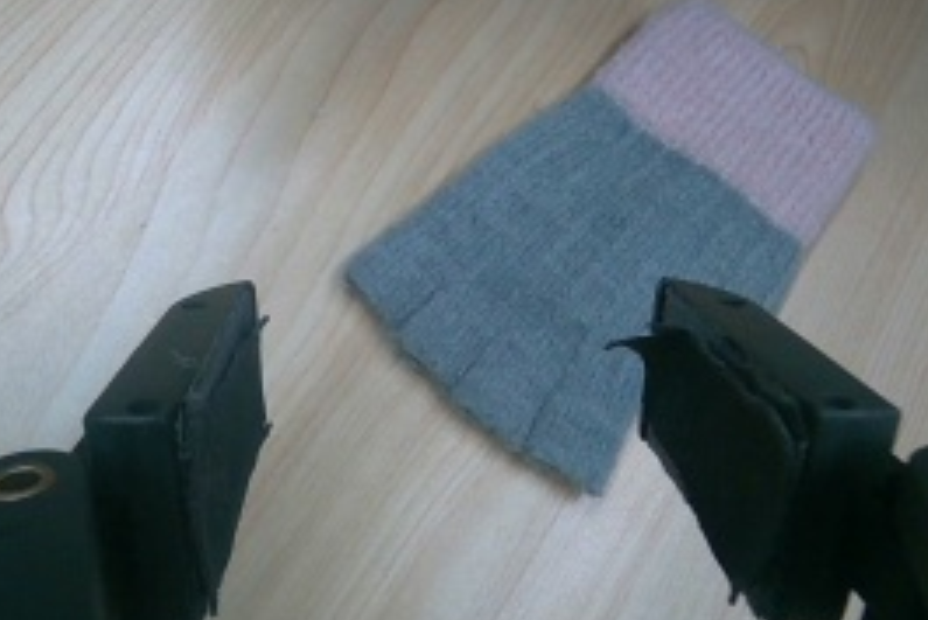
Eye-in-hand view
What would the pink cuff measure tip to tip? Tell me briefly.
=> Maybe 3.4 inches.
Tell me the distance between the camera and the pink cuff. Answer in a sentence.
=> It's about 10.1 inches away.
